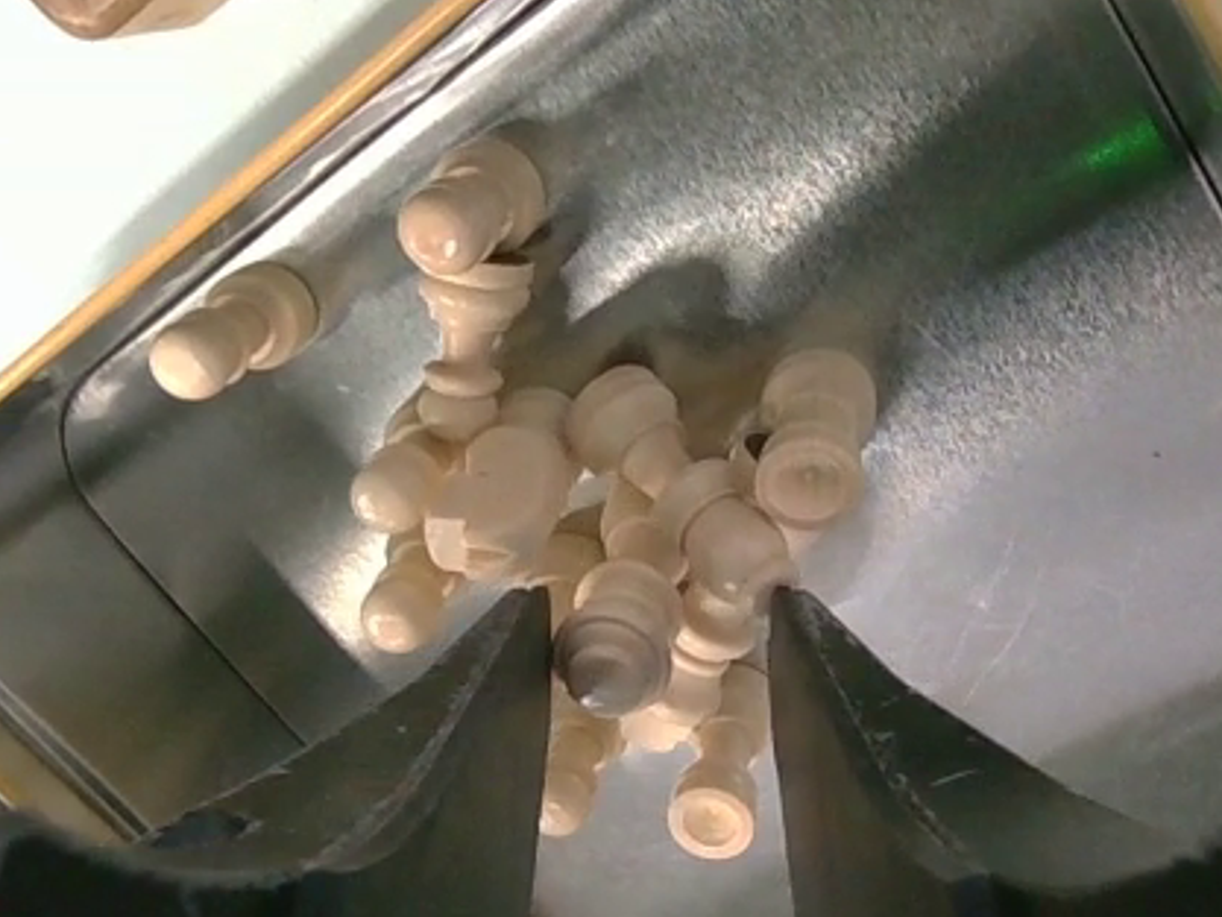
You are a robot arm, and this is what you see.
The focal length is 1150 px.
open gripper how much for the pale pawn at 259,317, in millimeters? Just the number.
13
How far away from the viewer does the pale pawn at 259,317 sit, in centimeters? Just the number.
17
